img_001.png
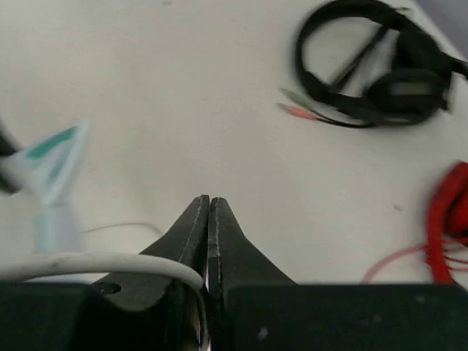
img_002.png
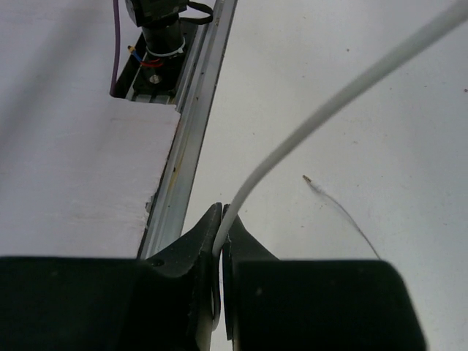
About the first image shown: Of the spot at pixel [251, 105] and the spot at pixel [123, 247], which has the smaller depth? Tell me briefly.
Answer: The spot at pixel [123, 247], it seems.
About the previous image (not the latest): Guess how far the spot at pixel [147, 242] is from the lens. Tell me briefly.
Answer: It's roughly 17.8 in from the lens.
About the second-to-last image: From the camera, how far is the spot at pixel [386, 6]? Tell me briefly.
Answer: Roughly 21.8 in from the viewpoint.
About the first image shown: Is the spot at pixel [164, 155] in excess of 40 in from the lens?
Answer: no
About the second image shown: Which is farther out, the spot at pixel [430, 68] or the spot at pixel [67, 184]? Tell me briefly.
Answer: The spot at pixel [430, 68].
